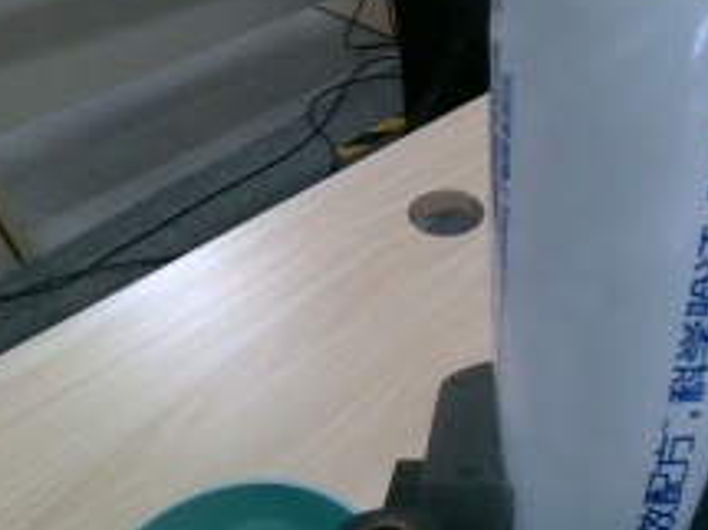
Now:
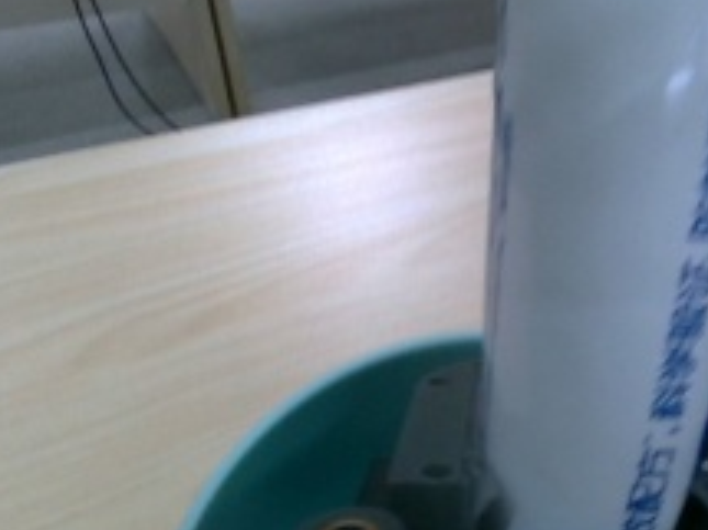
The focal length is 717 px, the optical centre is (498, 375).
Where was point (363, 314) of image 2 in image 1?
[164, 476]
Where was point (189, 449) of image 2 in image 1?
out of view
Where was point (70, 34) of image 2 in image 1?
out of view
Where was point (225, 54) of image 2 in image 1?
out of view
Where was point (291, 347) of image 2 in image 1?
[115, 521]
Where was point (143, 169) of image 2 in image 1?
out of view
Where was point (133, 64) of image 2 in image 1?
out of view
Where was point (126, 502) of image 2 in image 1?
out of view
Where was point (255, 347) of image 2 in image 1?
out of view
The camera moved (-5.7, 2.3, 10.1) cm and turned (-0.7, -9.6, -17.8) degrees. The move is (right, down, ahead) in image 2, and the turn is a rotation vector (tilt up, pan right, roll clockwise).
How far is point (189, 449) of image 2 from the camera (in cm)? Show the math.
Same point in image 1: out of view, so can't triangulate
Depth ≈ 20.7 cm
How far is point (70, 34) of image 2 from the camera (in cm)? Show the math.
Same point in image 1: out of view, so can't triangulate
Depth ≈ 142.4 cm
